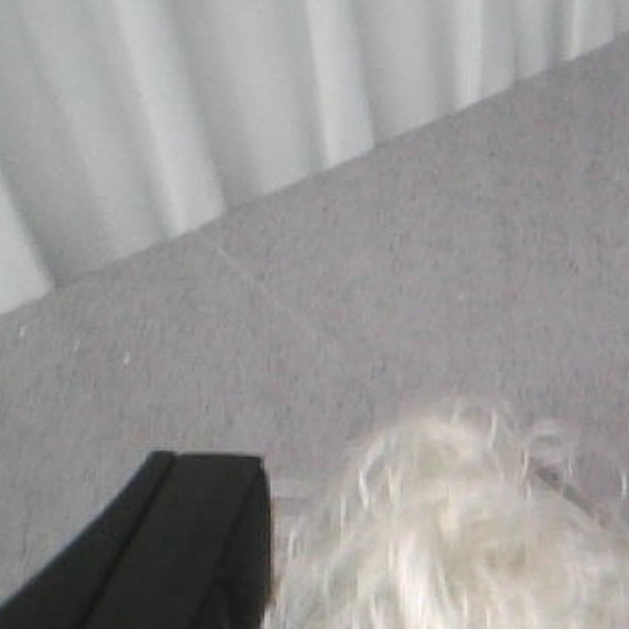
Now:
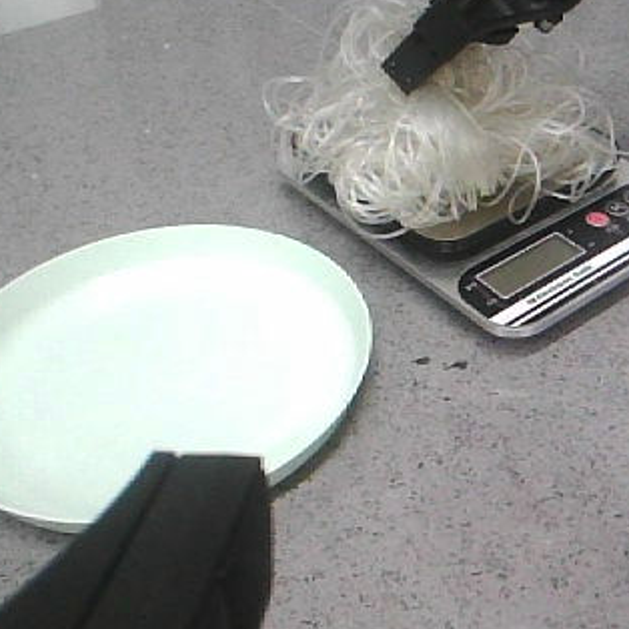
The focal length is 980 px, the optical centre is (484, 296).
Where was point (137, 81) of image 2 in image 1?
[89, 421]
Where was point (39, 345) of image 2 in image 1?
out of view
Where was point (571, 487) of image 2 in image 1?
out of view
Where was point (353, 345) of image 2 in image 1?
out of view
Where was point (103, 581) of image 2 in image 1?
on the gripper
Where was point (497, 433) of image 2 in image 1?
out of view
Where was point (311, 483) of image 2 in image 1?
out of view
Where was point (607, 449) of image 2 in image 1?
out of view
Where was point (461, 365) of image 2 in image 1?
out of view
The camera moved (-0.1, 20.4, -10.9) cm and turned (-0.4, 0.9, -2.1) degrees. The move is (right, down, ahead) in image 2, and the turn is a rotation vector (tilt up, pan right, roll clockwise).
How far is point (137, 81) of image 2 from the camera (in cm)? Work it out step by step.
In image 1: (89, 421)
Lens distortion: small
With the camera's turn undone = (89, 421) rotated by (0.4, -0.9, 2.1) degrees = (67, 400)
Disparity in y = 400 − 81 = 319 px
Pixels from centre = 400 − 296 = 104 px
Depth = (focal length × move down − pixels from centre × move ahead) ÷ disparity = (980 × 20.4 − 104 × (-10.9)) ÷ 319 = (19992 − (-1133.6)) ÷ 319 = 21125.6 ÷ 319 = 66.2 cm
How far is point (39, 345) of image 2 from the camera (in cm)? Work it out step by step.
In image 1: out of view, so can't triangulate
Estimated depth ≈ 45.0 cm
